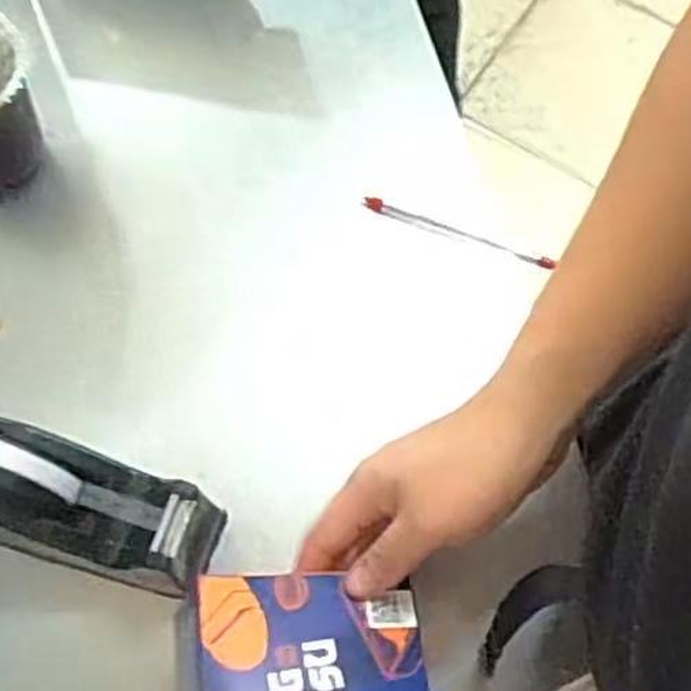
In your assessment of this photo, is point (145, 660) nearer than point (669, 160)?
No

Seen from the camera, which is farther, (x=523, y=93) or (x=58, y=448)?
(x=523, y=93)

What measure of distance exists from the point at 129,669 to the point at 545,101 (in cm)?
136.3

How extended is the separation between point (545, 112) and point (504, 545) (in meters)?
1.267

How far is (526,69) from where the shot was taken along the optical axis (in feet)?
5.488

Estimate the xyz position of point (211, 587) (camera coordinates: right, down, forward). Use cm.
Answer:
(-6.5, 11.8, 44.1)

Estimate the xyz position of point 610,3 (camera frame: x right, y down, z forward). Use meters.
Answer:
(0.513, -0.660, 1.802)

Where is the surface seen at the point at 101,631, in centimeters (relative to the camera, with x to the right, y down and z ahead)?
(-15.2, 17.9, 56.2)

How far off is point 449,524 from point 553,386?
0.268 ft

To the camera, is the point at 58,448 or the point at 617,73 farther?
the point at 617,73

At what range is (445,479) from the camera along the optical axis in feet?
1.423

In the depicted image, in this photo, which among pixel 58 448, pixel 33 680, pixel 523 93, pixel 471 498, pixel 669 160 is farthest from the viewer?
pixel 523 93

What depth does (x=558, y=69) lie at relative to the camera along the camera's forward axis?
5.513 ft

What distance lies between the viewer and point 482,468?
42.9cm

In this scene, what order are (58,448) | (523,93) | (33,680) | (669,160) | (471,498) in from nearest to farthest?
1. (669,160)
2. (471,498)
3. (58,448)
4. (33,680)
5. (523,93)

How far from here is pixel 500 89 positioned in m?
1.661

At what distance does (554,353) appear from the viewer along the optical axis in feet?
1.363

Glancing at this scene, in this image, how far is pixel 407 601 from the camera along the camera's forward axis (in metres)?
0.467

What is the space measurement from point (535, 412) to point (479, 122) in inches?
51.92

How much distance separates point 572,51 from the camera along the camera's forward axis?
169.6 cm

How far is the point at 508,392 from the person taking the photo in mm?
426

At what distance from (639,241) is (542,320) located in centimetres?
5.4

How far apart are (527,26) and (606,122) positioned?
0.756ft
